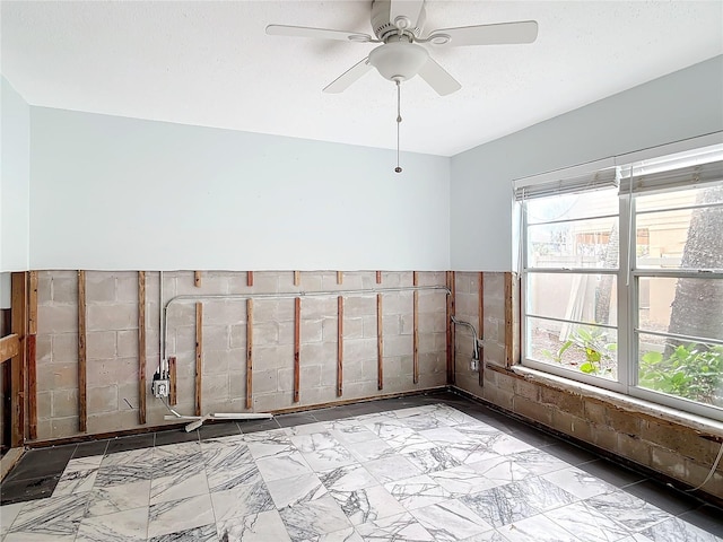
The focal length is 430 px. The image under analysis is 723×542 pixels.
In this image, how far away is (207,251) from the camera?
159 inches

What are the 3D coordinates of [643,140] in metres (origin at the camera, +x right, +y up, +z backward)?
(2.01, 0.93, -3.08)

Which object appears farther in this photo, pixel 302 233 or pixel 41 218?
pixel 302 233

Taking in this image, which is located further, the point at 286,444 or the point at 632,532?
the point at 286,444

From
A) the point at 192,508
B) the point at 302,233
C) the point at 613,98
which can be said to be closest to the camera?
the point at 192,508

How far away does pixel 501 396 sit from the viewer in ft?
14.5

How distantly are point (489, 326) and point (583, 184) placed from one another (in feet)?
5.64

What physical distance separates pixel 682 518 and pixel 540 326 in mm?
1868

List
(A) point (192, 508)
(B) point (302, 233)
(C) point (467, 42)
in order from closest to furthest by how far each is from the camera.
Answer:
(C) point (467, 42), (A) point (192, 508), (B) point (302, 233)

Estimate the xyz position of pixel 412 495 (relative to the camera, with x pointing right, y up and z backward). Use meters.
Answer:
(0.33, -1.45, -2.79)

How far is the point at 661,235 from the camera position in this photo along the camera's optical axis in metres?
3.07

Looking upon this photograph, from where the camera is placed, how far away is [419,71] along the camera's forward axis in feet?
7.66

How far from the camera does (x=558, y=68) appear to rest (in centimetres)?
283

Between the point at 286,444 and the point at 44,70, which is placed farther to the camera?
the point at 286,444

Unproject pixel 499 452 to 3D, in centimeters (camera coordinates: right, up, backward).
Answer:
(110, -144, -343)

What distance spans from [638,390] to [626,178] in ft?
5.16

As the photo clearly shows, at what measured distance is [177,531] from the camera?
241cm

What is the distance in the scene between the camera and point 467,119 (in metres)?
3.84

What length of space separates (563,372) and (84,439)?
4.15 metres

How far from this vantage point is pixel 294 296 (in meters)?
4.37

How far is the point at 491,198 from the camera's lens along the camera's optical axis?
4527 mm

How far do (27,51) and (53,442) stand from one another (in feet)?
9.59

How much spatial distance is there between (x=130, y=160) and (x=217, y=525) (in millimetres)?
2994
